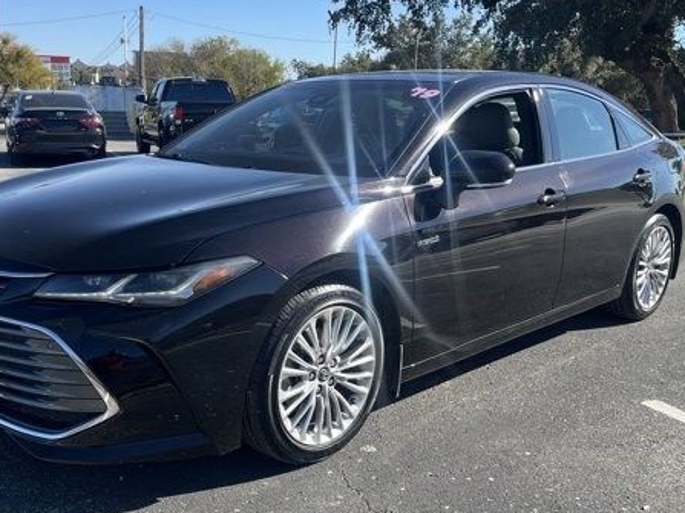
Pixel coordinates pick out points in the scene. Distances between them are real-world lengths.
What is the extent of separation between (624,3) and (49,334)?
2968 centimetres

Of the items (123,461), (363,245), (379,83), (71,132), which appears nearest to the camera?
(123,461)

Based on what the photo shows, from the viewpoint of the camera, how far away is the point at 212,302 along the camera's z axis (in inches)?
119

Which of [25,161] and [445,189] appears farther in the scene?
[25,161]

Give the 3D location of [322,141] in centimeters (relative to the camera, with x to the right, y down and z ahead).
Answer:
(-10, -57, 423)

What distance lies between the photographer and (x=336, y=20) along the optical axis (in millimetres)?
35037

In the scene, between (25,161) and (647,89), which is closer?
(25,161)

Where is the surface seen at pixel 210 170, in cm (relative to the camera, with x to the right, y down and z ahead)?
(-64, -41, 405)

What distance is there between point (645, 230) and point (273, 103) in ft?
8.55

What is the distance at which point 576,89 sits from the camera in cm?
528

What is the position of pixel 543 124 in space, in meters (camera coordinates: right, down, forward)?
(1.11, -0.73, 4.79)

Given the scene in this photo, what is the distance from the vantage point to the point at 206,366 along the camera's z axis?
3.03 meters

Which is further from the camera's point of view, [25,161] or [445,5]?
[445,5]

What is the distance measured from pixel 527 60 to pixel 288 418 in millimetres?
29821

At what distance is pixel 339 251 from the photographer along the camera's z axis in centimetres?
343

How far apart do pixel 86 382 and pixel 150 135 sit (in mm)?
16596

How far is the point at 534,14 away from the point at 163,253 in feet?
97.1

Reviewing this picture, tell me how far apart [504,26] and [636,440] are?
100ft

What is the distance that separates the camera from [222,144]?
180 inches

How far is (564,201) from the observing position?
4697mm

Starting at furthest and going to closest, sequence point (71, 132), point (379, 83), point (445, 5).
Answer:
1. point (445, 5)
2. point (71, 132)
3. point (379, 83)

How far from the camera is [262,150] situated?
170 inches

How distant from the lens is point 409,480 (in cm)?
345
